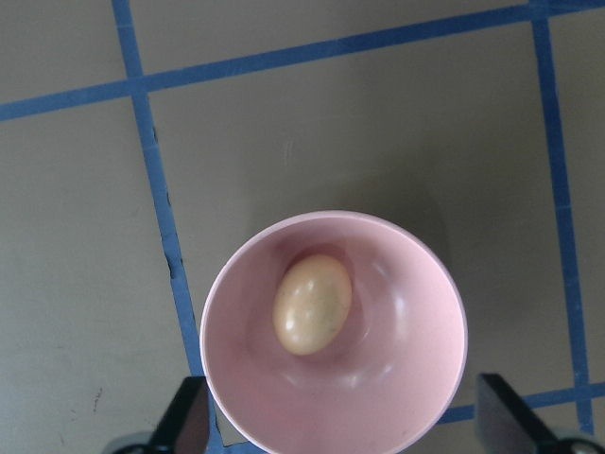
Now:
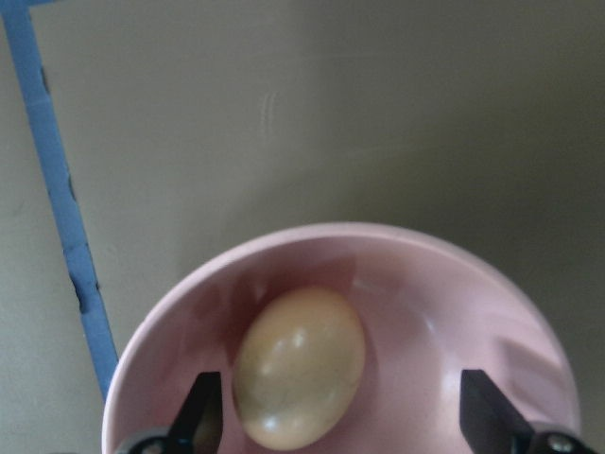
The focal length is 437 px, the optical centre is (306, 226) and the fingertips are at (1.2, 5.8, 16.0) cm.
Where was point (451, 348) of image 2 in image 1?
[402, 293]
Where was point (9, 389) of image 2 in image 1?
[122, 329]
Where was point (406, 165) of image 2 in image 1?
[373, 182]
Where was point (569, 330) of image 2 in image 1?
[483, 288]
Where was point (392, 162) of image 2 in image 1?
[365, 180]
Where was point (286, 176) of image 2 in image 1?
[300, 190]
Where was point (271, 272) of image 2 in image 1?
[292, 246]
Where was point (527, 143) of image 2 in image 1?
[452, 167]
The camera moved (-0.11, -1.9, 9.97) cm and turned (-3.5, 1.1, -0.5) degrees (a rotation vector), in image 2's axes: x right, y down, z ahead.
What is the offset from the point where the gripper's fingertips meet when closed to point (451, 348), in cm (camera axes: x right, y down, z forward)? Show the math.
Same point in image 1: (402, 293)
Lens distortion: small
With the camera's turn undone = (402, 293) rotated by (3.5, -1.1, 0.5) degrees = (392, 266)
Parallax in y = 266 − 348 = -82 px
Pixels from centre = 266 − 226 = 40 px
Depth = (focal length × move down − pixels from centre × move ahead) / parallax = (437 × (-1.9) − 40 × 9.97) / (-82) = (-830.3 − 398.8) / (-82) = -1229.1 / (-82) = 15.0 cm
Right of the camera = (x − centre x) × depth / focal length = (451 − 306) × 15.0 / 437 = 5.0 cm
Down from the camera = (y − centre y) × depth / focal length = (348 − 226) × 15.0 / 437 = 4.2 cm
From the fingertips = (right, down, depth) − fingertips = (5.0, 4.2, 15.0) − (1.2, 5.8, 16.0) = (3.8, -1.6, -1.0) cm
Would closing now pinch that exact spot? maybe
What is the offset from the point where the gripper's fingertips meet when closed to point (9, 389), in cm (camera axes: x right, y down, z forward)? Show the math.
Same point in image 1: (122, 329)
Lens distortion: small
With the camera's turn undone = (122, 329) rotated by (3.5, -1.1, 0.5) degrees = (114, 300)
Parallax in x = 114 − 9 = 105 px
Pixels from centre = 114 − 306 = -192 px
Depth = (focal length × move right − pixels from centre × move ahead) / parallax = (437 × (-0.11) − (-192) × 9.97) / 105 = (-48.07 − (-1914.24)) / 105 = 1866.17 / 105 = 17.8 cm
Right of the camera = (x − centre x) × depth / focal length = (9 − 306) × 17.8 / 437 = -12.1 cm
Down from the camera = (y − centre y) × depth / focal length = (389 − 226) × 17.8 / 437 = 6.6 cm
From the fingertips = (right, down, depth) − fingertips = (-12.1, 6.6, 17.8) − (1.2, 5.8, 16.0) = (-13.3, 0.8, 1.8) cm
Would closing now pinch that exact spot? no
